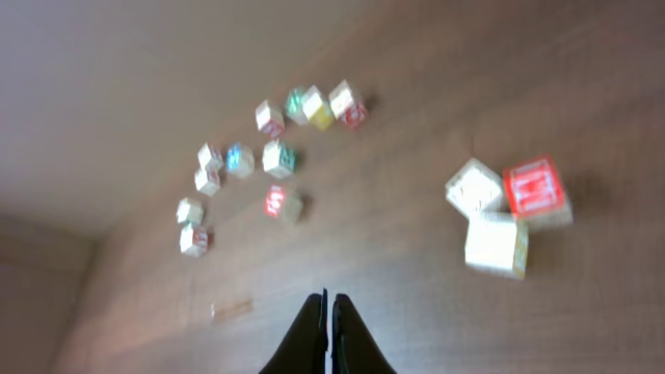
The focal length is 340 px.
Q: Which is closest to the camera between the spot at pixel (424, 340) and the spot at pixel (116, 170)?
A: The spot at pixel (424, 340) is in front.
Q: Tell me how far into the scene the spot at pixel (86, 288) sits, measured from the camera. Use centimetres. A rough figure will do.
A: Estimated at 90cm.
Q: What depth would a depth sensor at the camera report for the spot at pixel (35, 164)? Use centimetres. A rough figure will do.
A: The camera is 74cm from the spot at pixel (35, 164).
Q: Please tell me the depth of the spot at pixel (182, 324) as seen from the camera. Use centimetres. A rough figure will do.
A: Its depth is about 49cm.
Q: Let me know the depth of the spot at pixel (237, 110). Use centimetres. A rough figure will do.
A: 65cm from the camera.
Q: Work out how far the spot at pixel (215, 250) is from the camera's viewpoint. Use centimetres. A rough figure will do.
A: I'd estimate 51cm.
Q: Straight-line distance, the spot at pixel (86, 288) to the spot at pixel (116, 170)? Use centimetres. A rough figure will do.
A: Close to 37cm.
